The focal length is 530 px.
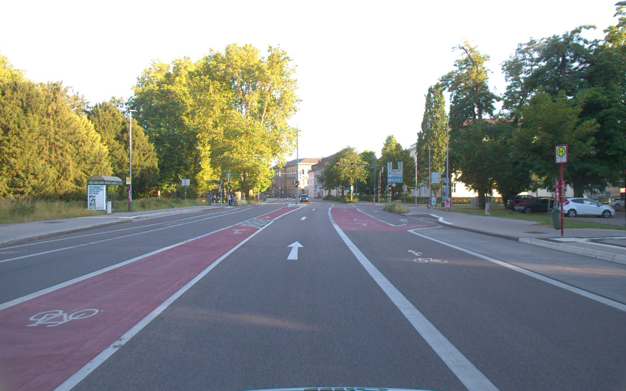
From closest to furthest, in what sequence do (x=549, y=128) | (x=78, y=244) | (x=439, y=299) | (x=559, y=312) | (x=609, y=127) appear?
(x=559, y=312)
(x=439, y=299)
(x=78, y=244)
(x=549, y=128)
(x=609, y=127)

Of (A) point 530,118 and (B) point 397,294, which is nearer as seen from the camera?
(B) point 397,294

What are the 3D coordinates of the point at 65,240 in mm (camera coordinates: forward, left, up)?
(19381, 9323, -1709)

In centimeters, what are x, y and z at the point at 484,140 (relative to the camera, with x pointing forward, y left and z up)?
(5142, -1626, 486)

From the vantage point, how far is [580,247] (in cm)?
1511

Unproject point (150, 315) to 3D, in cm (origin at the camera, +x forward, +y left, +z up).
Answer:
(634, 202, -142)

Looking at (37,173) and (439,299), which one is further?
(37,173)

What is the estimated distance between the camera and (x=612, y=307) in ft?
23.9

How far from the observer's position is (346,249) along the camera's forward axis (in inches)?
574

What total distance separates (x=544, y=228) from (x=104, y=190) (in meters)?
32.9

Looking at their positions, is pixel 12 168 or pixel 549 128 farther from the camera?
pixel 12 168

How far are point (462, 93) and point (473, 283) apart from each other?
54884 millimetres

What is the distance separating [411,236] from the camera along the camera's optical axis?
19.8 meters

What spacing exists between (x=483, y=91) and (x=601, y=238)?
4176cm

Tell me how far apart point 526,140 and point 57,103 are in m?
65.3

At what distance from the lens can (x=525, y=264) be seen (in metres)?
11.5

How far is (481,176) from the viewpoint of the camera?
160 ft

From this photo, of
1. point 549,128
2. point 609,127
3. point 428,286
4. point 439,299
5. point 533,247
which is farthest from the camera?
point 609,127

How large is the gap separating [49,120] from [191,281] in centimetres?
6948

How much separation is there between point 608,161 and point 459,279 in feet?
125

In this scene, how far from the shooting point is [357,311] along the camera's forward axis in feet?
22.2

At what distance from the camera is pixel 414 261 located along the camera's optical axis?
12154 millimetres

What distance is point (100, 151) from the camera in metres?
75.2
